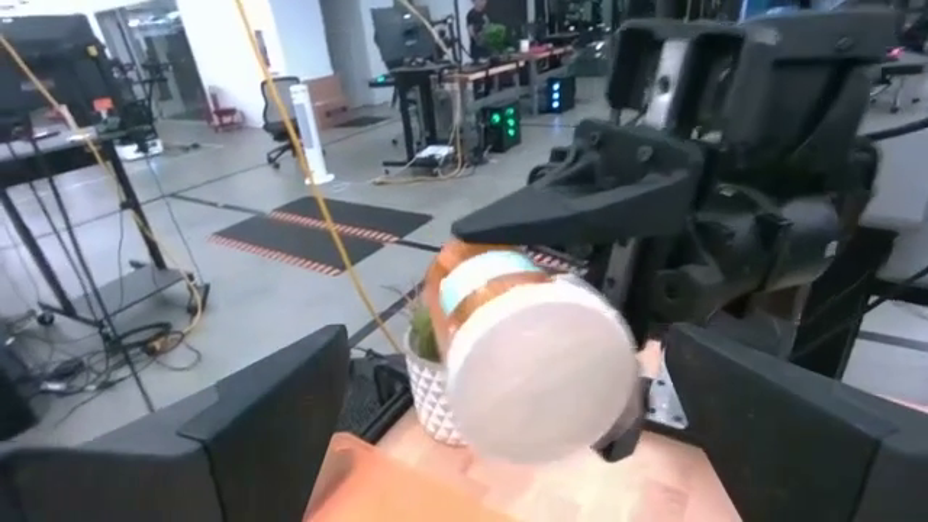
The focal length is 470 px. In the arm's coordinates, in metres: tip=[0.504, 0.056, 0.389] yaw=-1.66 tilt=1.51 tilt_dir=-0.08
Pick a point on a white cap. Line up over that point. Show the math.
White cap: pixel (543, 364)
Going straight down, the gripper lands at: (510, 347)
Offset right in the picture: about 0.007 m
Offset up in the picture: about -0.006 m
Picture right, in the arm's axes = (cos(yaw), sin(yaw)) = (cos(-1.66), sin(-1.66)) = (-0.089, -0.996)
Picture up, in the arm's axes = (-sin(yaw), cos(yaw)) = (0.996, -0.089)
Move = offset right * picture right + offset up * picture up = 0.007 * (-0.089, -0.996) + (-0.006) * (0.996, -0.089) = (-0.007, -0.006) m
Goal = tip + move = (0.504, 0.056) + (-0.007, -0.006) = (0.497, 0.050) m
Length of the move = sqrt((-0.007)^2 + (-0.006)^2) = 0.009 m
Lined up to begin with (within 0.02 m)? 0.009 < 0.02, so yes
